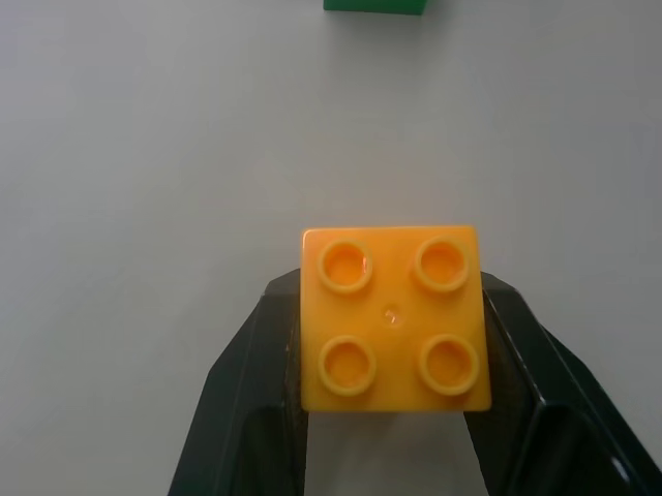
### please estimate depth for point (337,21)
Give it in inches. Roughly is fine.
5 inches

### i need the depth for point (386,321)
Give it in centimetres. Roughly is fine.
7 centimetres

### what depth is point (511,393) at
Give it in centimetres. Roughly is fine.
6 centimetres

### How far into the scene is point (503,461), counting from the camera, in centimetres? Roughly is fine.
7 centimetres

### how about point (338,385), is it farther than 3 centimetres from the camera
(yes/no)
Yes

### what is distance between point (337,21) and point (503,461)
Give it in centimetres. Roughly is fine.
13 centimetres

